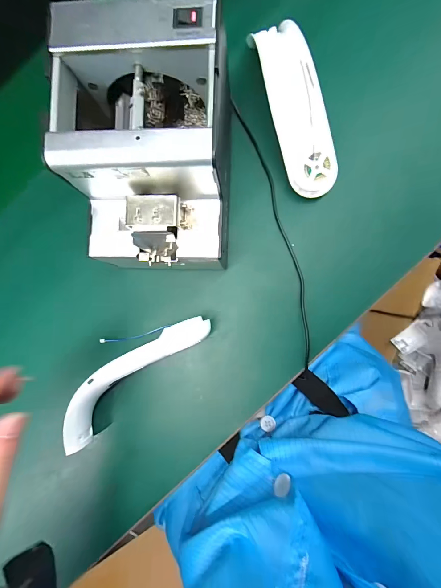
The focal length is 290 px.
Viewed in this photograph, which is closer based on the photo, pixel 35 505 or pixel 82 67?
pixel 82 67

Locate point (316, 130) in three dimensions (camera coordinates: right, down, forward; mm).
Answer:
(97, -167, 299)

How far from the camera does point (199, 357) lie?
1.127ft

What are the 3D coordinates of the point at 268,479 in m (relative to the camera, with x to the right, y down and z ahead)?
(0.045, 0.171, 0.271)

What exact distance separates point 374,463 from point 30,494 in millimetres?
381

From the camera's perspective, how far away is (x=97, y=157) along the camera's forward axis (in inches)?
8.68

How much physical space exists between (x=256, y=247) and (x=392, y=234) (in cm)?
16.7

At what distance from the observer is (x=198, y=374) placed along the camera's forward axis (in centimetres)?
35.1

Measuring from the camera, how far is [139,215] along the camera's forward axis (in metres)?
0.25

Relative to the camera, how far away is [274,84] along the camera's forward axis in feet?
0.97

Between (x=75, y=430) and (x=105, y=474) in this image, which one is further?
(x=105, y=474)

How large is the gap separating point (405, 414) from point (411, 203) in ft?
1.06

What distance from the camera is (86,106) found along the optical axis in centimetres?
26.5

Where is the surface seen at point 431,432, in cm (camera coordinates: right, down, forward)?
(52.1, 34.2, 72.5)

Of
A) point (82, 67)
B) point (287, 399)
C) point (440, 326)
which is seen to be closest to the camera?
point (82, 67)

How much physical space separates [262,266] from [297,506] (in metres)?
0.23

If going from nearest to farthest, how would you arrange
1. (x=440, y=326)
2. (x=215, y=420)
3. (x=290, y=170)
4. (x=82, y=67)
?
(x=82, y=67)
(x=290, y=170)
(x=215, y=420)
(x=440, y=326)

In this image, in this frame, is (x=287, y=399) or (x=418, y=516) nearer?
(x=418, y=516)

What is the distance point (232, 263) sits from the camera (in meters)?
0.34

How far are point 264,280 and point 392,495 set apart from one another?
220 mm

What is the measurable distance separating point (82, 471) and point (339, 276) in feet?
1.39

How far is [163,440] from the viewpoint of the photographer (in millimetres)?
380

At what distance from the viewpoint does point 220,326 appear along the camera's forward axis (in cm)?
34.6
